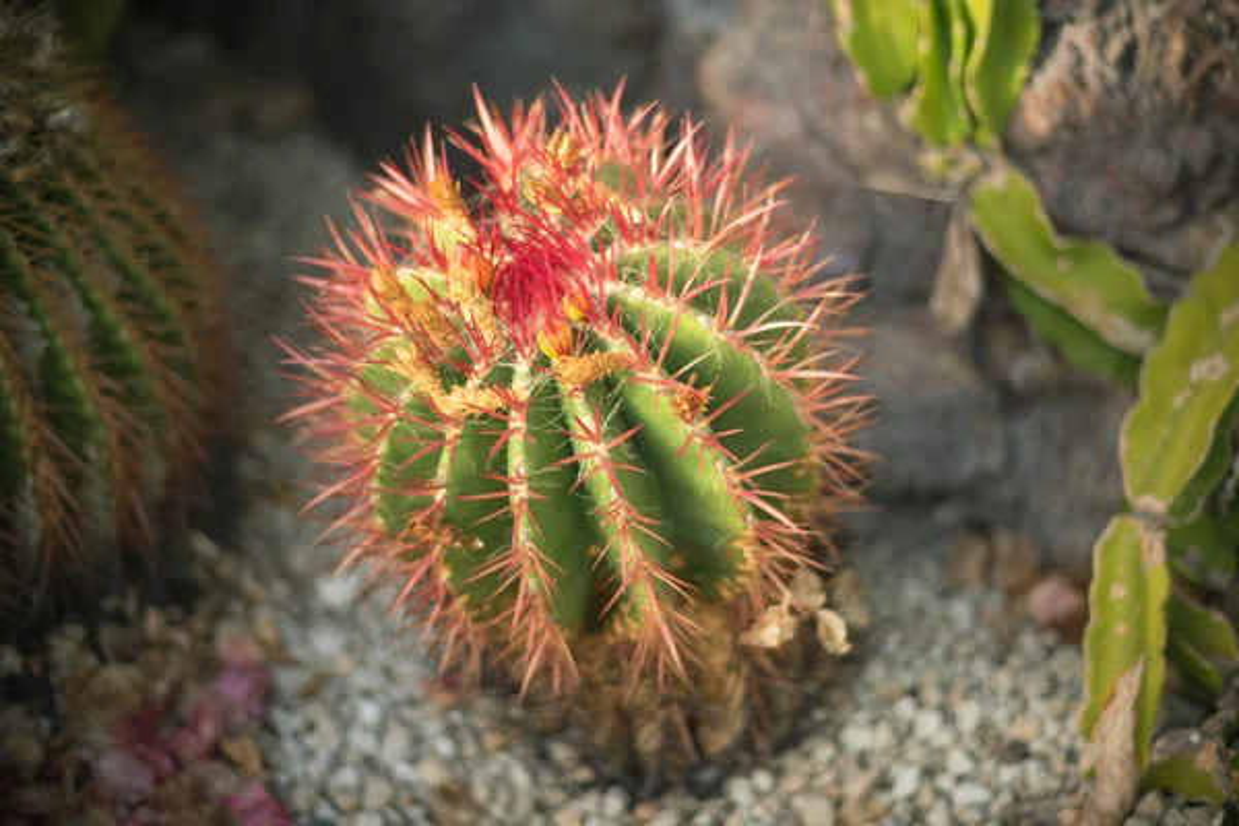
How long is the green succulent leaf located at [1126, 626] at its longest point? 9.9 cm
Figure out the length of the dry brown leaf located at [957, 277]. 5.9 cm
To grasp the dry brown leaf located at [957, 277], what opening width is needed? 2.1 cm
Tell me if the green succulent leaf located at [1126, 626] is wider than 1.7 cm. yep
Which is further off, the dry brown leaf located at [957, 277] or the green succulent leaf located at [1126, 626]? the dry brown leaf
